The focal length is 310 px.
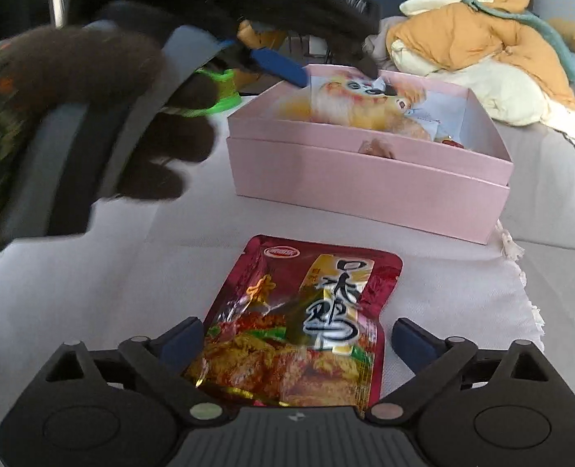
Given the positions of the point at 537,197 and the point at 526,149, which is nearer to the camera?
the point at 537,197

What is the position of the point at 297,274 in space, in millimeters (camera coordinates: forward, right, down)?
(161, 5, 22)

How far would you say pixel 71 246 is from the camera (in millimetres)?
208

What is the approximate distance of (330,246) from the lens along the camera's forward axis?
177mm

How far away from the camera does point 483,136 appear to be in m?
0.22

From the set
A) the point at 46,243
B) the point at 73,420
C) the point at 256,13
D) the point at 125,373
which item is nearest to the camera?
the point at 73,420

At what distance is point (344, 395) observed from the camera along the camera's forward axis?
11.8cm

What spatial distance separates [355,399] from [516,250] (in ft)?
0.51

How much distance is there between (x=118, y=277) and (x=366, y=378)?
0.539 ft

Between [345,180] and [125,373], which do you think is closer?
[125,373]

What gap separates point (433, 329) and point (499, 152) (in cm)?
13.4

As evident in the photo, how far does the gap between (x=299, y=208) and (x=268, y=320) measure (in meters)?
0.10

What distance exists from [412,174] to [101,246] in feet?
0.75

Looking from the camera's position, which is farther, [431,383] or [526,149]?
[526,149]

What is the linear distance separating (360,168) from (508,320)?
0.14 m

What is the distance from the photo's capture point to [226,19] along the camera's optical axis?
0.12 metres

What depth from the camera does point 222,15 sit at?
120 mm

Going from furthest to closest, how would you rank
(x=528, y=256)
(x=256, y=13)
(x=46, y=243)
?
(x=528, y=256)
(x=46, y=243)
(x=256, y=13)

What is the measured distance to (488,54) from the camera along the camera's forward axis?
626 millimetres

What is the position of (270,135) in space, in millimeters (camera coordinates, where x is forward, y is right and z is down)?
(200, -12, -66)

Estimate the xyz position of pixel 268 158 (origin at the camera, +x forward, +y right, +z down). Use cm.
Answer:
(21.1, -1.4, -5.3)

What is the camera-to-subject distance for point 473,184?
165 mm

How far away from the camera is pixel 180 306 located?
0.17m
